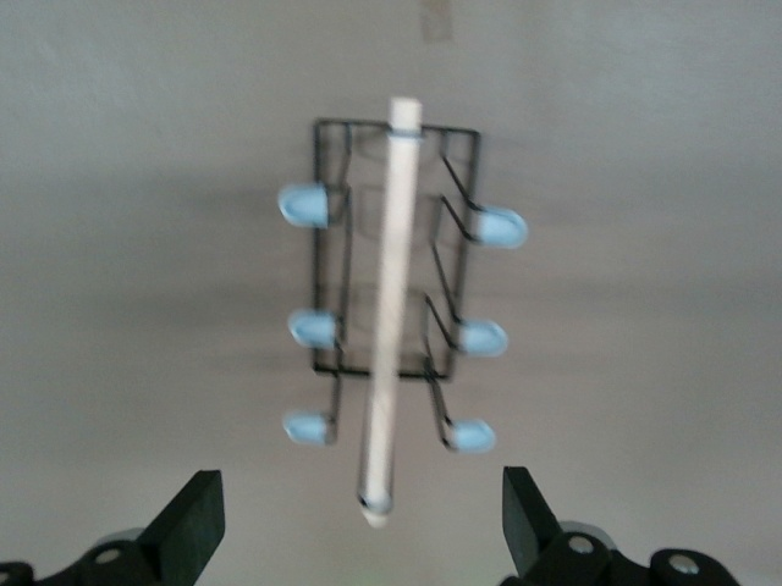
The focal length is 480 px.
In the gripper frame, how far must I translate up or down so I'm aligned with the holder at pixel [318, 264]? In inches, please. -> Up: 2.7in.
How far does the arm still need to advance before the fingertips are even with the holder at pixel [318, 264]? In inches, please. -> 10.4in.
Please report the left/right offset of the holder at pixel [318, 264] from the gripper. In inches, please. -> Left: 2.3in.
